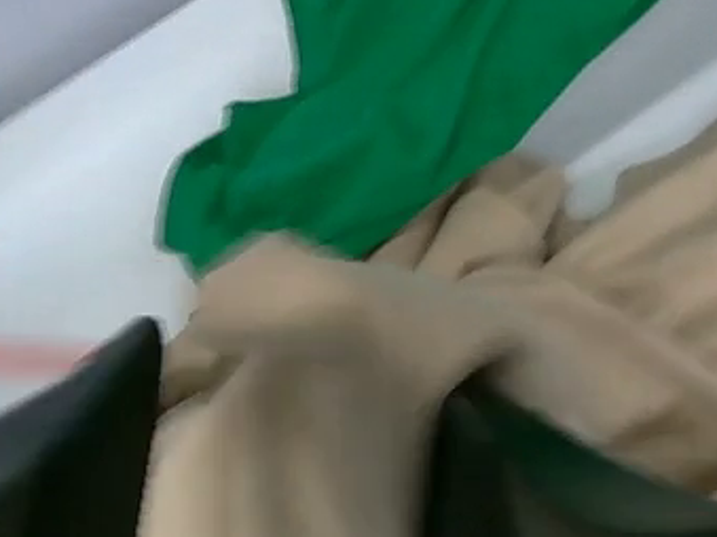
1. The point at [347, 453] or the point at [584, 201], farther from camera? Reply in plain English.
The farther one is the point at [584, 201].
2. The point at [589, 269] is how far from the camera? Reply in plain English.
I'd say 0.427 meters.
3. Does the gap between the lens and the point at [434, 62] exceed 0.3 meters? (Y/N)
Y
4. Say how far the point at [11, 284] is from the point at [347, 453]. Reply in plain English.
Best guess: 0.406 meters.
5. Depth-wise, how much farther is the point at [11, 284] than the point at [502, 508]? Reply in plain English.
0.403 meters more distance.
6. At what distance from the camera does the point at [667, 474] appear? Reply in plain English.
Roughly 0.373 meters.
